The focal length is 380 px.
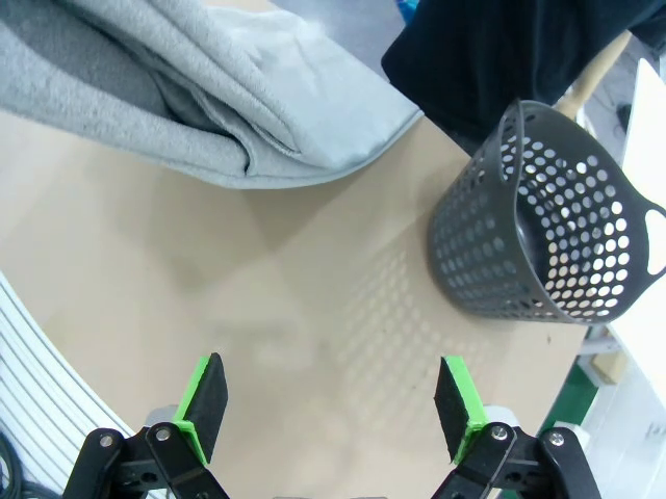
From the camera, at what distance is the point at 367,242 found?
0.474m

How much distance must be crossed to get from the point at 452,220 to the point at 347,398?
9.39 inches

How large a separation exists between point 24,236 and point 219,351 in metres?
0.306

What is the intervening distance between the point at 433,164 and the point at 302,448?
0.422 metres

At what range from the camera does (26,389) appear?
441 millimetres

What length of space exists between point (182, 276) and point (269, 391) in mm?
166

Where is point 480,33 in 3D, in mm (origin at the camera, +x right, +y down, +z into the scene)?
(212, -325, 447)

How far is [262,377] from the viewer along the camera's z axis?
0.410 metres

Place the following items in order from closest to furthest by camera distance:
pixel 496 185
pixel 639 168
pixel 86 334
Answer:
pixel 496 185, pixel 86 334, pixel 639 168

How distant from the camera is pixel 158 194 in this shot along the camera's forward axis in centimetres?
42.8

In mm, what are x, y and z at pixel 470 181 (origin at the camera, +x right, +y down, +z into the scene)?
(137, -77, 353)

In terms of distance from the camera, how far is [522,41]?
41.6 cm

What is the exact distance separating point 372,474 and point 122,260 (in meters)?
0.399

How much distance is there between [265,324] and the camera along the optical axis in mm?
424

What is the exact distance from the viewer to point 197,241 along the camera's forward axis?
42.7cm

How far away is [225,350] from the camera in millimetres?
407

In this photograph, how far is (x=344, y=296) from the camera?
1.485ft

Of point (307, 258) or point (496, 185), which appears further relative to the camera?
point (307, 258)

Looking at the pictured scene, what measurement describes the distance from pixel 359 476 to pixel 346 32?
1868mm

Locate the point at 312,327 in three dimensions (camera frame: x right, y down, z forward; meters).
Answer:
(-0.024, 0.081, 0.436)

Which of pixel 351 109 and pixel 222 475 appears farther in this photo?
pixel 351 109

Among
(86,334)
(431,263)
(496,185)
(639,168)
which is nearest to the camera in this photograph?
(496,185)

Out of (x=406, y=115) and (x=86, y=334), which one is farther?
(x=406, y=115)
